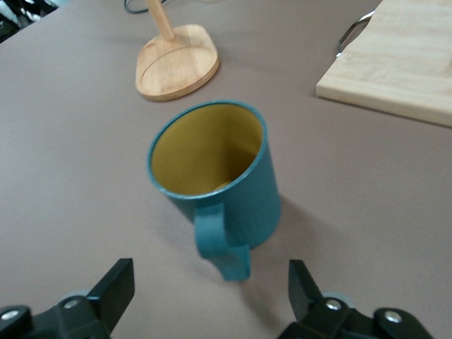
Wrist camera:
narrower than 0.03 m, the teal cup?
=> no
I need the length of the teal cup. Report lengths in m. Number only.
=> 0.119
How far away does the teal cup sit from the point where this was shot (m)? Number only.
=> 0.238
